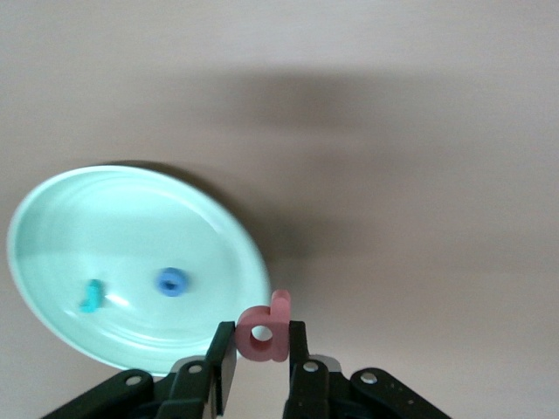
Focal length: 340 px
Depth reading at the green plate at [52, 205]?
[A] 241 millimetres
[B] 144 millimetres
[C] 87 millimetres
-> [A]
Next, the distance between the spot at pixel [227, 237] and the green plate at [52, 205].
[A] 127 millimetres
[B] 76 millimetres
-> [A]
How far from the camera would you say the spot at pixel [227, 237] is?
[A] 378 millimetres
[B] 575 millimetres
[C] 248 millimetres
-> [C]
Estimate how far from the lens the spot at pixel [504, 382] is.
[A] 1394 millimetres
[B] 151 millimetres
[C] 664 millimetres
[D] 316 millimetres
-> [D]
